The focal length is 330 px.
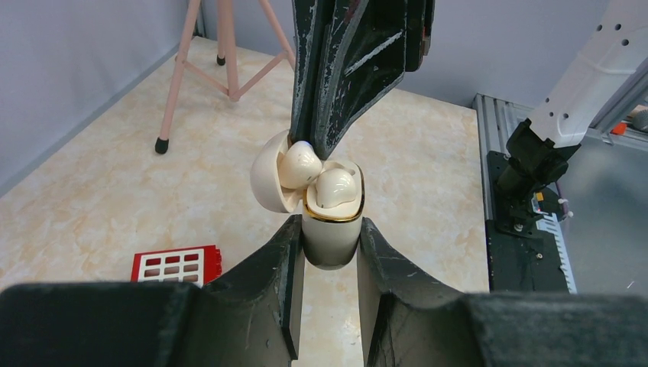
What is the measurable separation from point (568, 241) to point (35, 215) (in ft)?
2.681

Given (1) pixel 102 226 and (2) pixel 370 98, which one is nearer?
(2) pixel 370 98

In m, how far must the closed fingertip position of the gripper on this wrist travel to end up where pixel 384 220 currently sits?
0.391

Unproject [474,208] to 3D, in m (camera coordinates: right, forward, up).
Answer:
(0.252, 0.572, -0.043)

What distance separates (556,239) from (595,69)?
279 millimetres

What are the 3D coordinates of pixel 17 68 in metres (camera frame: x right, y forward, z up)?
(-0.455, 0.476, 0.167)

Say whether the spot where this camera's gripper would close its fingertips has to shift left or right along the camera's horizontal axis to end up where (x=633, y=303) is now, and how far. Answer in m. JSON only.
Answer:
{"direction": "right", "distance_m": 0.032}

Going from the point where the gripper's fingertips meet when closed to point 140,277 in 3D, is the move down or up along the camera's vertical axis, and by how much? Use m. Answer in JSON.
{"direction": "down", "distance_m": 0.091}

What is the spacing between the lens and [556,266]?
507 millimetres

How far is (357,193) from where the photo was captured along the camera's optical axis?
120 millimetres

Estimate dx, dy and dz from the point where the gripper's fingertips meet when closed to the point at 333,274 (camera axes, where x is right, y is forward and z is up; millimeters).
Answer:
(6, 308, -106)

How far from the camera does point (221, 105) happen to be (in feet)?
2.154

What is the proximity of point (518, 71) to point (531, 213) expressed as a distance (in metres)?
0.371

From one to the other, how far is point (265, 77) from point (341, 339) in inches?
22.36

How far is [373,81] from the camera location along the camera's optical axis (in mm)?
168

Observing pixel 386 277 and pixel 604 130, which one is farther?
pixel 604 130

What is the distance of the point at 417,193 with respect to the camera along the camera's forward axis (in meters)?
0.578

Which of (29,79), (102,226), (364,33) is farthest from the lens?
(29,79)

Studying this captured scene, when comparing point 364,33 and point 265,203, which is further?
point 364,33

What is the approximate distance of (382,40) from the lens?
159 millimetres

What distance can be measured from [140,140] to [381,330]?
61.0 cm

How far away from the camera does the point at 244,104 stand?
2.194 ft

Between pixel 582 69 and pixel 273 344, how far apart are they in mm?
513

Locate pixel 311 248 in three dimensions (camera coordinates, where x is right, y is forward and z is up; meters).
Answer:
(-0.007, 0.123, -0.024)

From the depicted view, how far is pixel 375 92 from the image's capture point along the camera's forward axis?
0.550 feet

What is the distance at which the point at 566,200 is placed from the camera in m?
0.600

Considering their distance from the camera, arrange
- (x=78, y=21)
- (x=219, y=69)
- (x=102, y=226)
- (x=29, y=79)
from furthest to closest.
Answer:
(x=219, y=69), (x=78, y=21), (x=29, y=79), (x=102, y=226)
